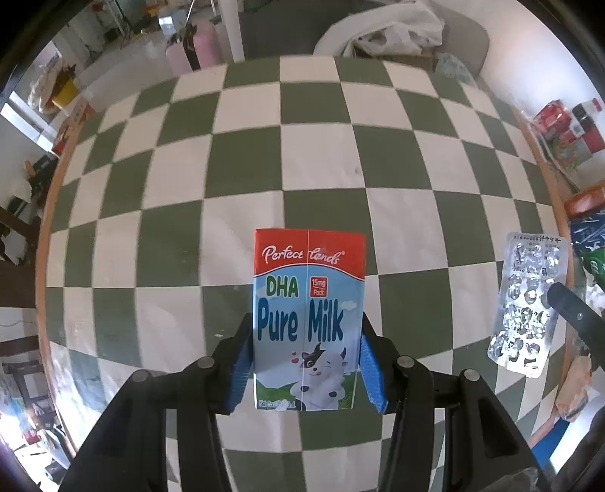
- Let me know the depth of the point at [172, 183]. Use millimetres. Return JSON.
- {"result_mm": 217}
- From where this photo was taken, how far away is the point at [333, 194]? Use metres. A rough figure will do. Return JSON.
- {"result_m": 0.22}
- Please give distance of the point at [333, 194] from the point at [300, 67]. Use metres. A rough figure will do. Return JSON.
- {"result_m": 0.22}
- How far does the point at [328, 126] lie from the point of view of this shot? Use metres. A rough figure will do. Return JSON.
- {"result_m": 0.23}
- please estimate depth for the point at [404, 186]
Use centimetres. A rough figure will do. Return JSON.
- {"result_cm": 22}
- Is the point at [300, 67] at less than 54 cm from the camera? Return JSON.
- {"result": true}
